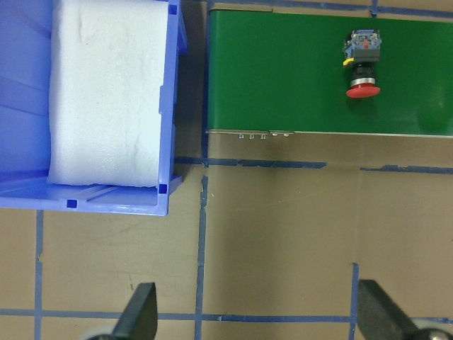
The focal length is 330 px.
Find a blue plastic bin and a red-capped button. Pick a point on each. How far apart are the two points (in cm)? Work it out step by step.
Blue plastic bin: pixel (25, 19), depth ≈ 38.8 cm
Red-capped button: pixel (365, 90), depth ≈ 39.9 cm
Gap in the image plane ≈ 41.6 cm
Depth gap = 39.9 - 38.8 = 1.1 cm
Distance = √(gap in the image plane² + depth gap²) = √(41.6² + 1.1²) = 41.6 cm
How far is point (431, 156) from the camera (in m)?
0.504
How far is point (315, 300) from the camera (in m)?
0.507
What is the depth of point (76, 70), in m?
0.441
